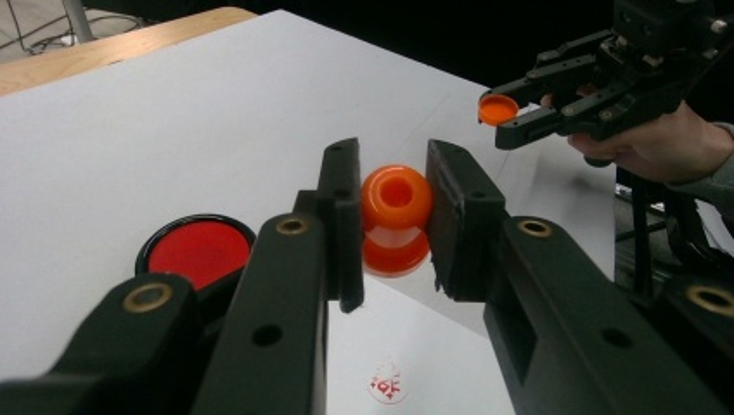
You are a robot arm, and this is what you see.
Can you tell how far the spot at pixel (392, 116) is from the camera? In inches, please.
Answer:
16 in
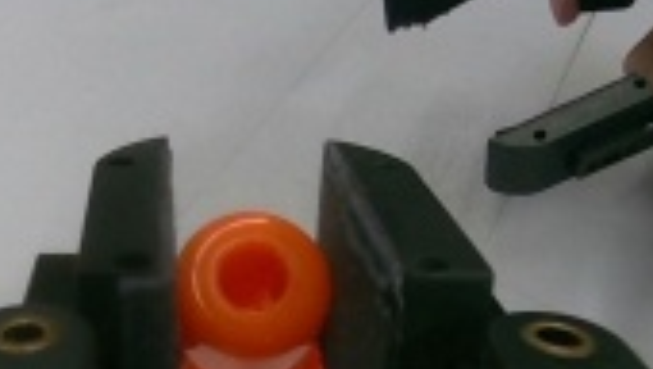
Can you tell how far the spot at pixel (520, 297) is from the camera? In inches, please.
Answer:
11 in
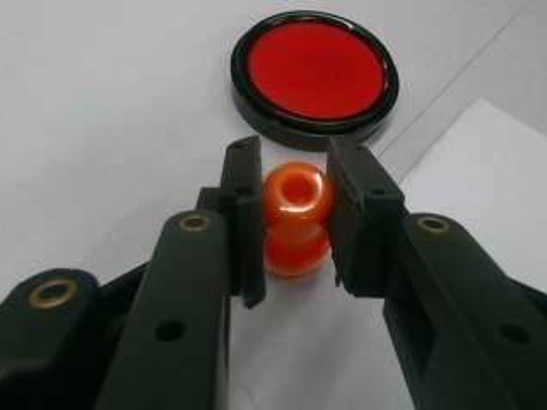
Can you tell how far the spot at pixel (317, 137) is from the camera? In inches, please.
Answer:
5 in
